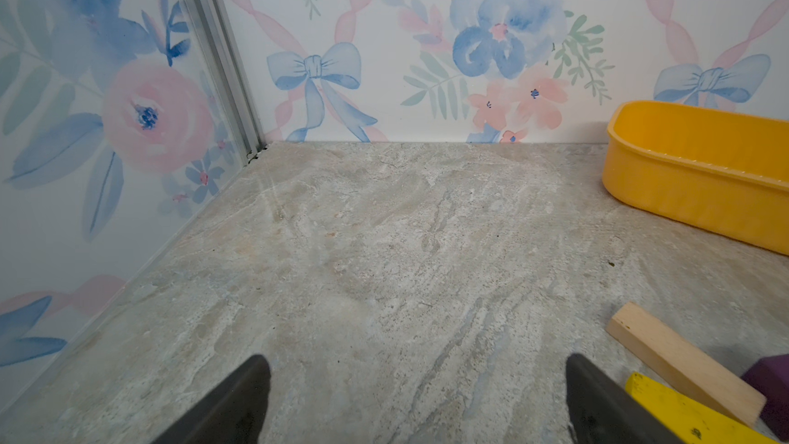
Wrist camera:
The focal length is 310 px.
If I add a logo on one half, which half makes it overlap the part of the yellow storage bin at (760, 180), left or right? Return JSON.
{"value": "right"}
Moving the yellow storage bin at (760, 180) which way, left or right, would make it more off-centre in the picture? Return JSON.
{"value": "right"}
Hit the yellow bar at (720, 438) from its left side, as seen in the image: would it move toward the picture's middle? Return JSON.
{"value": "no"}
